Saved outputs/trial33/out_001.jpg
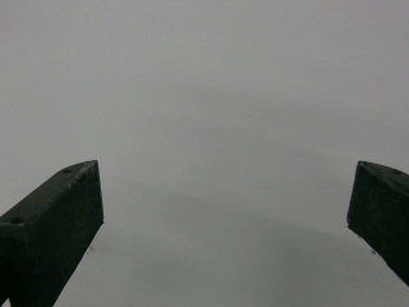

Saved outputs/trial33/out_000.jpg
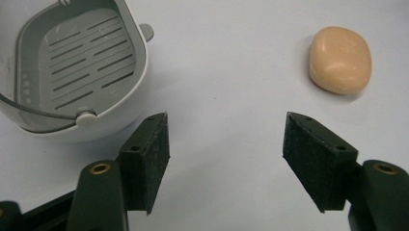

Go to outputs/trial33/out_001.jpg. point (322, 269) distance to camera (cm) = 11.4
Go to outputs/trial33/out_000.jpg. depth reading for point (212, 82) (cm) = 19.3
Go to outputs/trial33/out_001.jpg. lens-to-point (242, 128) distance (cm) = 15.1
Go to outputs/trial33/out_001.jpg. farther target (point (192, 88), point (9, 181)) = point (192, 88)
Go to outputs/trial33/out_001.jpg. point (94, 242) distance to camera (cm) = 11.8
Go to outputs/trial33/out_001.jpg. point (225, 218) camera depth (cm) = 12.5
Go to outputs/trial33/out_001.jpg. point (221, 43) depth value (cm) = 18.9
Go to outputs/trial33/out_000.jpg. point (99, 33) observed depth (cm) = 15.8
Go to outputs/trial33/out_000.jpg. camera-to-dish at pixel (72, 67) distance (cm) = 14.6
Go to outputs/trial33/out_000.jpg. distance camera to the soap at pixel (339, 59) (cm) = 19.4
